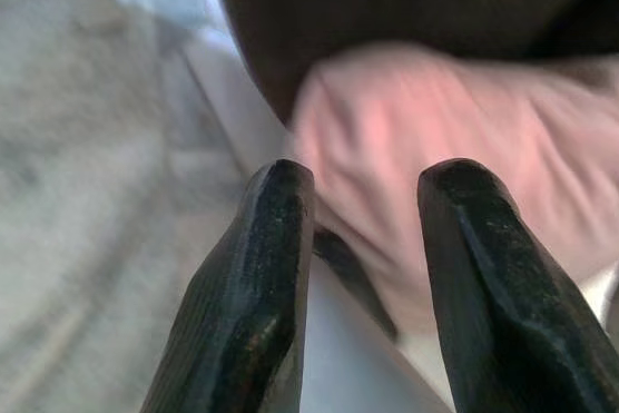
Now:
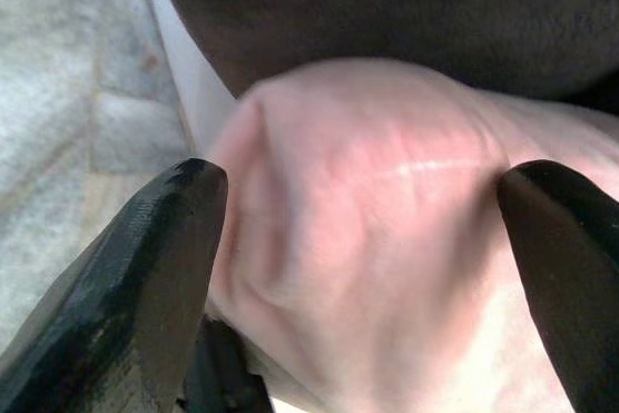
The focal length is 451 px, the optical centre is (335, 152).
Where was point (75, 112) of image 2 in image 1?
[156, 170]
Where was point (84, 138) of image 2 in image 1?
[166, 188]
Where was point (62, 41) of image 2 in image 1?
[136, 119]
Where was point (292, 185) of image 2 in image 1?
[348, 113]
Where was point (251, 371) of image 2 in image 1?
[343, 245]
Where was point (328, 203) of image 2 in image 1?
[366, 117]
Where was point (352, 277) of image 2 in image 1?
[385, 151]
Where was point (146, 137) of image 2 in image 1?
[213, 178]
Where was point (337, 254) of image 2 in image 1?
[376, 140]
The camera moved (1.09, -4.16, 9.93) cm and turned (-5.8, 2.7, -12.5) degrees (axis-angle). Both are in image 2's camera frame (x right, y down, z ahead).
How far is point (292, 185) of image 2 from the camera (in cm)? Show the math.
Match in image 1: (348, 113)
Lens distortion: small
Without the rotation = (348, 113) rotated by (5.8, -2.7, 12.5) degrees = (340, 68)
Shift in y = 68 - 185 = -117 px
Pixels from centre = 68 - 152 = -84 px
Depth = (focal length · move down - pixels from centre · move ahead) / shift = (451 · (-4.16) - (-84) · 9.93) / (-117) = (-1876.16 - (-834.12)) / (-117) = -1042.04 / (-117) = 8.9 cm
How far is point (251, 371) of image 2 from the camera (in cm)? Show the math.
Match in image 1: (343, 245)
Lens distortion: small
Without the rotation = (343, 245) rotated by (5.8, -2.7, 12.5) degrees = (307, 196)
Shift in y = 196 - 371 = -175 px
Pixels from centre = 196 - 152 = 44 px
Depth = (focal length · move down - pixels from centre · move ahead) / shift = (451 · (-4.16) - 44 · 9.93) / (-175) = (-1876.16 - 436.92) / (-175) = -2313.08 / (-175) = 13.2 cm
